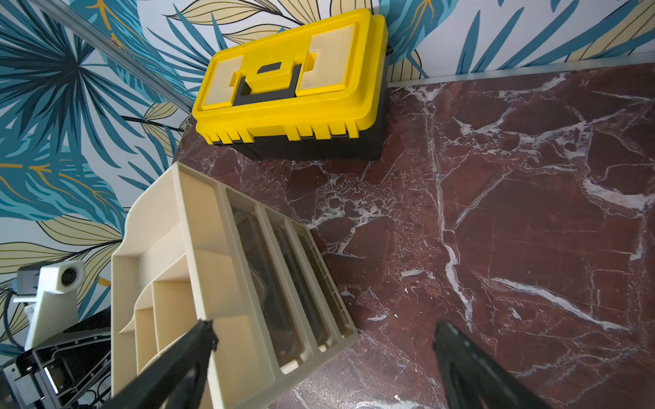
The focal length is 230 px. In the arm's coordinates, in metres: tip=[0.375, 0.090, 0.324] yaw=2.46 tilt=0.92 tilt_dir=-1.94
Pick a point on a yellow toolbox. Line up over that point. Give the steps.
Yellow toolbox: at (292, 100)
Spot straight below the gripper: (396, 312)
Gap right in the image: about -0.099 m
Gap up in the image: about 0.266 m
Image right, in the arm's axes = (cos(yaw), sin(yaw)) = (cos(2.46), sin(2.46)) = (-0.777, 0.630)
Image up, in the arm's axes = (-sin(yaw), cos(yaw)) = (-0.630, -0.777)
Move = gap right * image right + gap up * image up = -0.099 * (-0.777, 0.630) + 0.266 * (-0.630, -0.777) = (-0.091, -0.269) m
New position = tip + move = (0.375, 0.090) + (-0.091, -0.269) = (0.284, -0.179) m
Distance to move = sqrt((-0.091)^2 + (-0.269)^2) = 0.284 m
Already lined up (within 0.02 m)? 0.284 >= 0.02, so no
